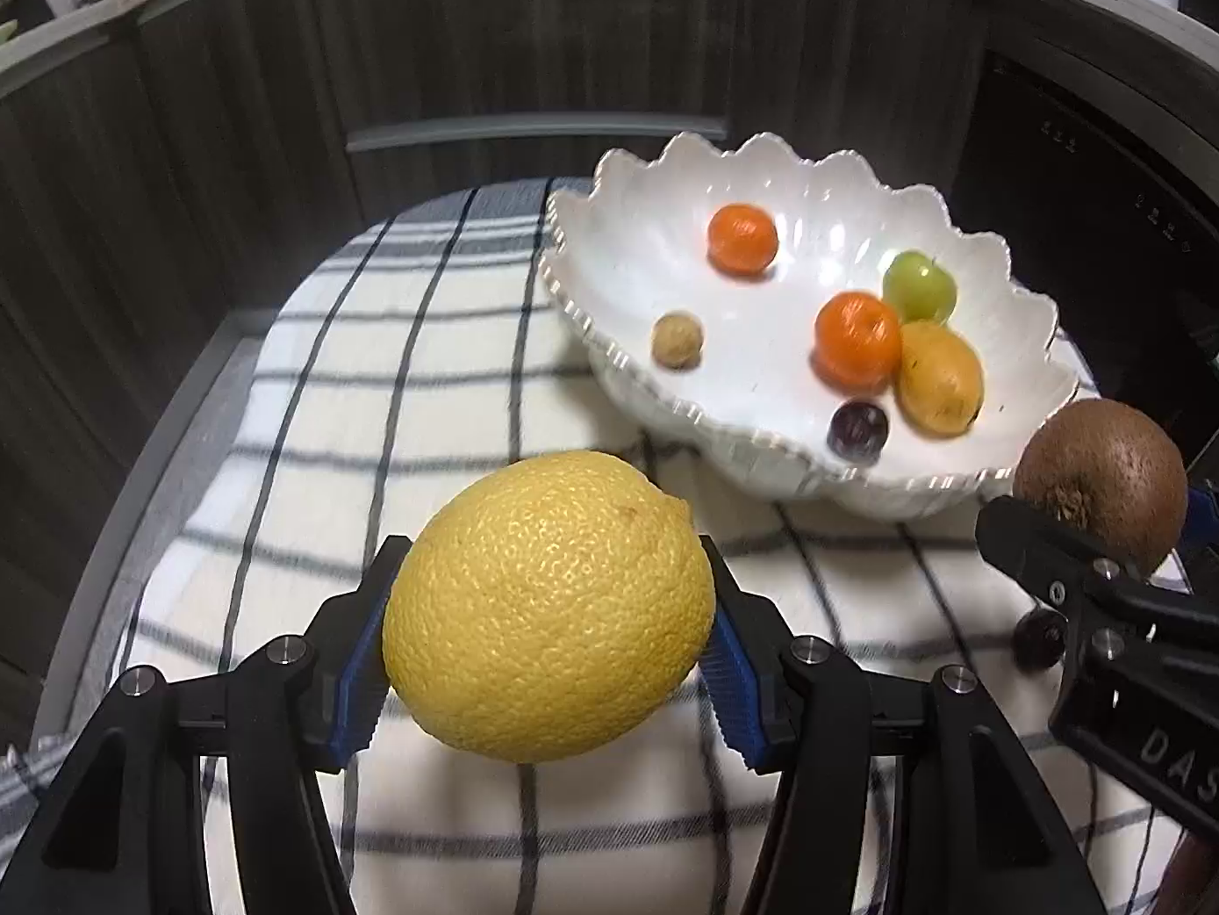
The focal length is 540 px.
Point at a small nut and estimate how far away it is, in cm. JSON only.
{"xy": [677, 340], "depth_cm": 25.0}
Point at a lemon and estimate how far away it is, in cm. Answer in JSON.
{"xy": [550, 606], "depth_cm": 7.1}
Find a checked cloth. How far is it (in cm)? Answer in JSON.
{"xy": [419, 363], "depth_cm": 28.6}
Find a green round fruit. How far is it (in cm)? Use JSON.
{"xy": [921, 292], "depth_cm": 24.5}
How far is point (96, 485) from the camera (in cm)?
65.5
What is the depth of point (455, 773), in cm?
15.0
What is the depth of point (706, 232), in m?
0.325
